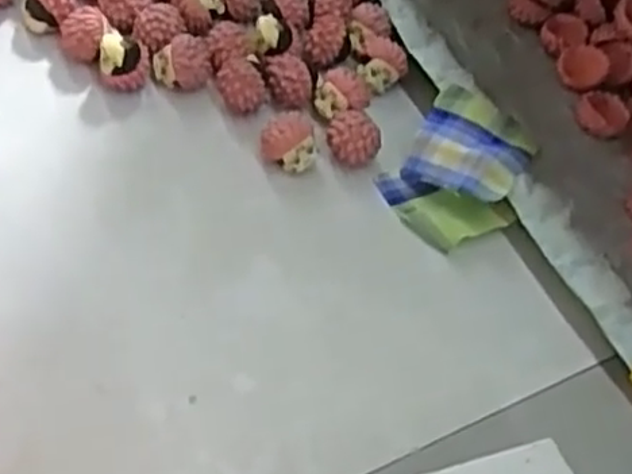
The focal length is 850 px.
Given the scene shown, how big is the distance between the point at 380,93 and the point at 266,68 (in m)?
0.051

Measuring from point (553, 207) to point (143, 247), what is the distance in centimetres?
14.8

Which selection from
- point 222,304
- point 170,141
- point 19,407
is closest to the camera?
point 19,407

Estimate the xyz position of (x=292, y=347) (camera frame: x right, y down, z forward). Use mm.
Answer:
(-8, 36, 278)

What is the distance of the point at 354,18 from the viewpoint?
358 mm

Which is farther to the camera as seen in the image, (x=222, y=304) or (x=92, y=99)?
(x=92, y=99)

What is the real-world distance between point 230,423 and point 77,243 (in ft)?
0.271

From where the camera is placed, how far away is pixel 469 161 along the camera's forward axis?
0.320m

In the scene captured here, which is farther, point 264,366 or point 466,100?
point 466,100

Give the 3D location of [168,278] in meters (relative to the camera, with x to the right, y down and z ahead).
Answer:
(-0.050, 0.014, 0.285)

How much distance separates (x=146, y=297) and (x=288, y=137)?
0.080m

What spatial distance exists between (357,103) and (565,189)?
0.276 ft

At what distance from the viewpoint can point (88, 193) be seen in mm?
302

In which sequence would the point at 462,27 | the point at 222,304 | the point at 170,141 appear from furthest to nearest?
the point at 462,27, the point at 170,141, the point at 222,304

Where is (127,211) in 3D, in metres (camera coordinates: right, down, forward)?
(-0.067, -0.009, 0.299)

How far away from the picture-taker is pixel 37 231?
290 millimetres

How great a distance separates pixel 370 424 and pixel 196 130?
13.2 centimetres

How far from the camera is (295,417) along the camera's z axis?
0.264 m

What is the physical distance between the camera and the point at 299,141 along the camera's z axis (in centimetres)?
31.2

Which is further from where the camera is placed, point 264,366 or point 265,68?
point 265,68

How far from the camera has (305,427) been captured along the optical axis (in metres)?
0.264

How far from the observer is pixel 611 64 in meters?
0.363

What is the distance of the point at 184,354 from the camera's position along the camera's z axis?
0.889 feet
